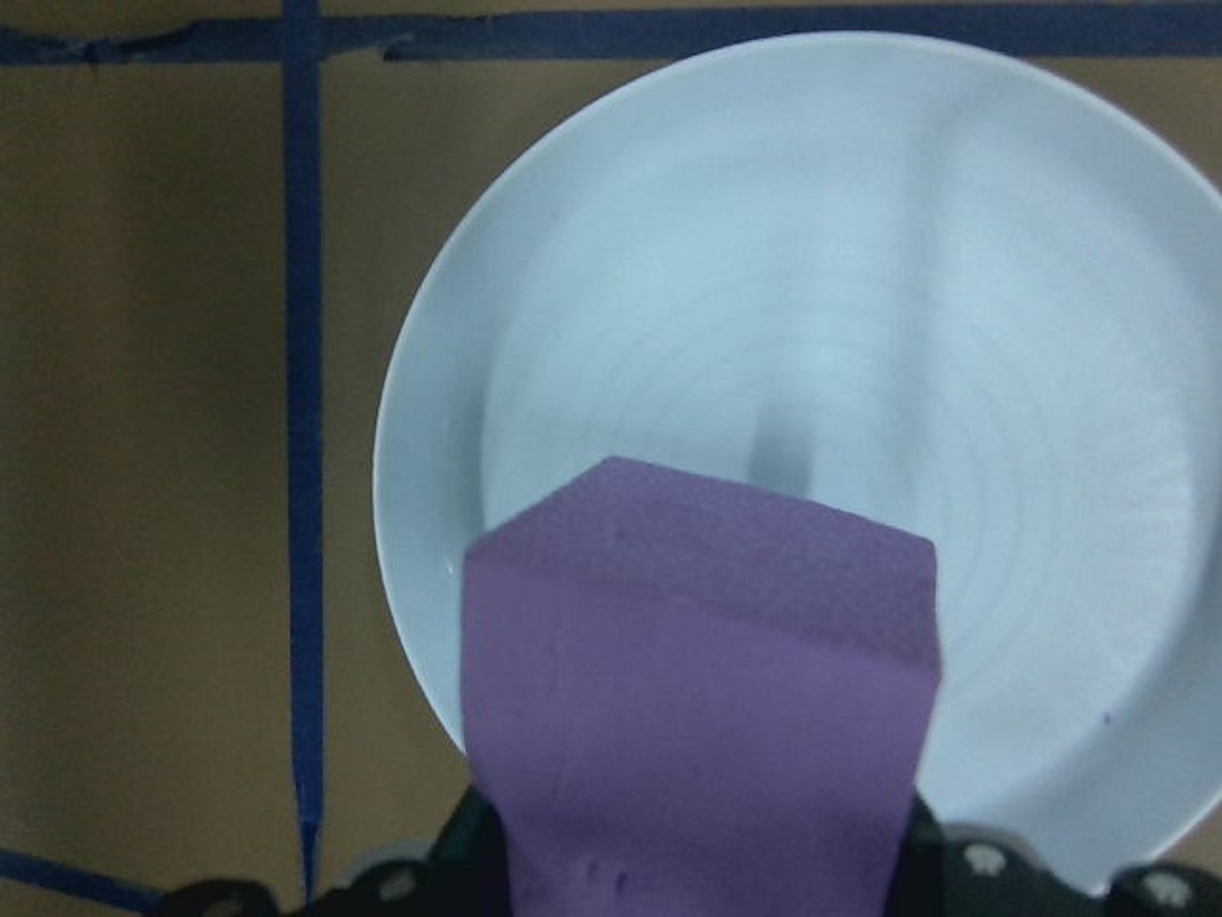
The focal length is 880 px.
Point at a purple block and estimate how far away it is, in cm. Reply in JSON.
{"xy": [701, 654], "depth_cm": 11.3}
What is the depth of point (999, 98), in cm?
16.0
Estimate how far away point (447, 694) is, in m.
0.211
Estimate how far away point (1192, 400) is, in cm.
17.0
